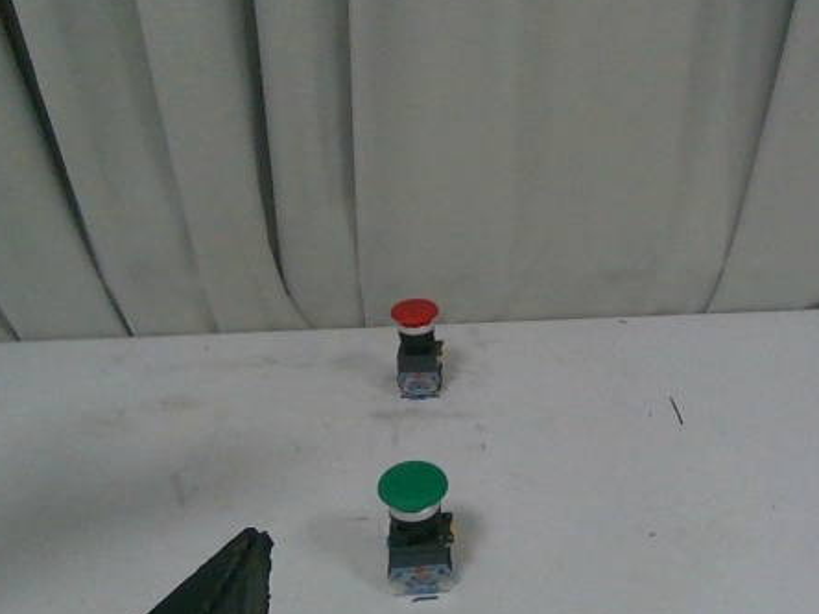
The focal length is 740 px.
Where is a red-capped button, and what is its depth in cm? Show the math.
Position in the image: (412, 312)
Opposite edges: (391, 313), (438, 313)
Span in the image = 438 - 391 = 47 px
Physical span ≈ 3.6 cm
Distance = focal length × physical span / span in the image = 740 × 3.6 / 47 = 56.7 cm
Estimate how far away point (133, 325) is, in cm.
70.4
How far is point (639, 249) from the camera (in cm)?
66.6
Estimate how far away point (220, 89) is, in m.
0.564
